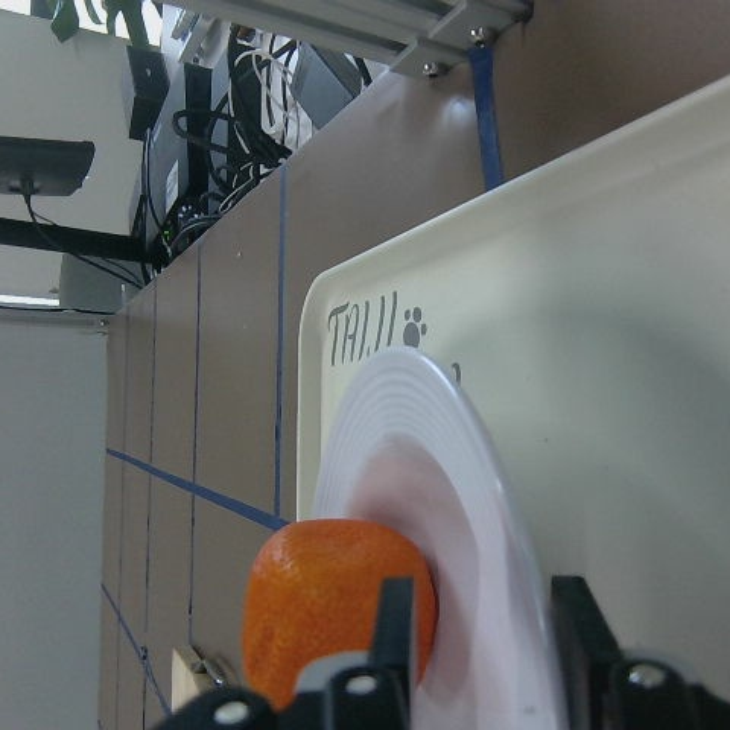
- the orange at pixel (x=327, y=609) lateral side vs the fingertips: left
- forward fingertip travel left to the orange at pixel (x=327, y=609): 44 millimetres
